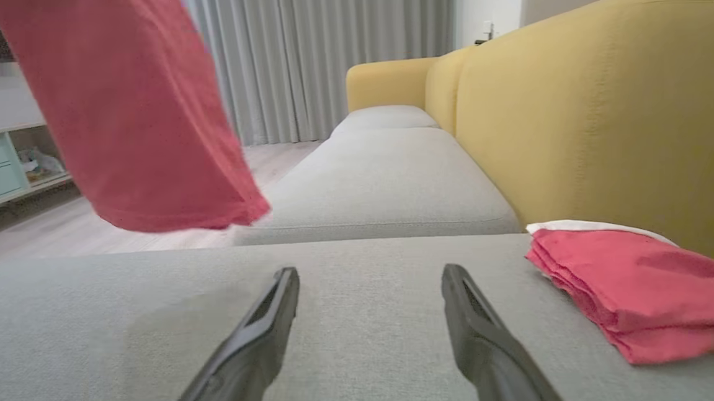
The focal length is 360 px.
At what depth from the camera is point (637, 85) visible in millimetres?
500

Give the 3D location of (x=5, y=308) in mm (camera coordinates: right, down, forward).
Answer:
(-385, 116, 370)

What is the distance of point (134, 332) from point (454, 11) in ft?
11.934

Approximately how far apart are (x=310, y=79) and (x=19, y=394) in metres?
3.648

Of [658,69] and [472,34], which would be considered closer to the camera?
[658,69]

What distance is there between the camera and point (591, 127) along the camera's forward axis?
541 millimetres

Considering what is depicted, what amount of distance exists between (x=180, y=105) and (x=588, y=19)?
0.603 m

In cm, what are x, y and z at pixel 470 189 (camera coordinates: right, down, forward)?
(23.1, -2.1, 73.1)

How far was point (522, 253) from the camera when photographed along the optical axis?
0.400m

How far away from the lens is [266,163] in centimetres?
293.7

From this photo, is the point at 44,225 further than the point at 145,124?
Yes

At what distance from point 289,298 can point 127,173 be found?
27.2cm

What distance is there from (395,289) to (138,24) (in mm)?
295

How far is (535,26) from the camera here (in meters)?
0.843

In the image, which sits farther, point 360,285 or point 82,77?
point 360,285

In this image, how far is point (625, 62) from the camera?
0.503 meters

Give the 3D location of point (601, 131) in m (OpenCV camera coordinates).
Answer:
(0.364, -0.103, 0.531)

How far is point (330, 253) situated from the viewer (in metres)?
0.432

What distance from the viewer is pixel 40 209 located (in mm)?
2193

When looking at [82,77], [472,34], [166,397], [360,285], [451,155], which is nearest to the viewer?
[166,397]

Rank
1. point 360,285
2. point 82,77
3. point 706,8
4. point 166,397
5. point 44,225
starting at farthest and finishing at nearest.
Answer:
point 44,225 → point 706,8 → point 360,285 → point 82,77 → point 166,397

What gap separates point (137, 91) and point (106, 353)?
0.211 m

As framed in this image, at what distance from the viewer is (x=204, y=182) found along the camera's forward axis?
0.314 m
